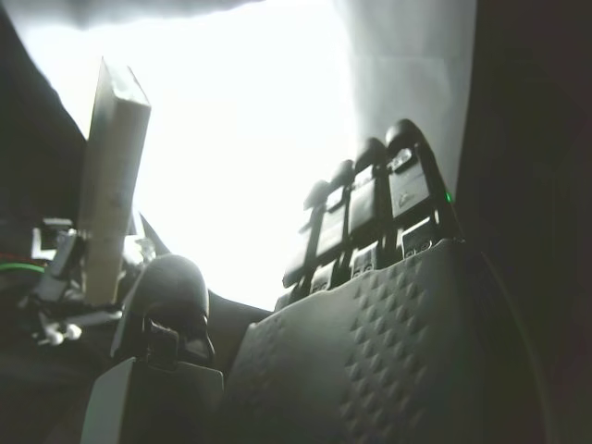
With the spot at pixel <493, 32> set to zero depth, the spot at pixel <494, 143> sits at 5.6cm.
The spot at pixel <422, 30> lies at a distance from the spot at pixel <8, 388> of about 108.0cm.
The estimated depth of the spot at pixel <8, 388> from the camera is 70.3cm.
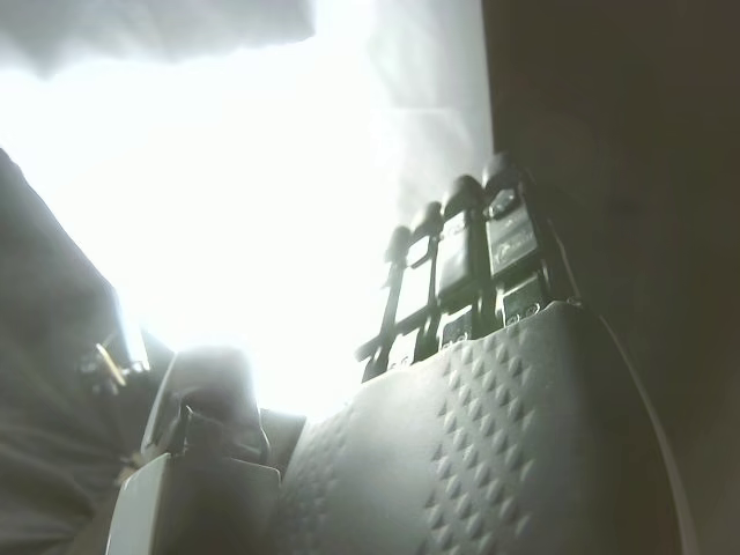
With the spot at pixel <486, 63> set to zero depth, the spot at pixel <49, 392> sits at 48.4cm.
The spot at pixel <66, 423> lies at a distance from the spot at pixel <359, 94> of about 93.4cm.
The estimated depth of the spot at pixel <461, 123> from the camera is 30.0cm.
